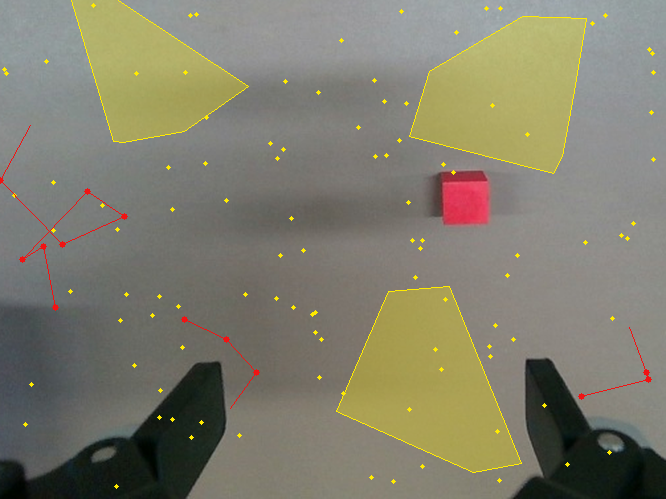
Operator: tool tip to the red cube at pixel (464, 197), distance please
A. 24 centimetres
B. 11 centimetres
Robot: A
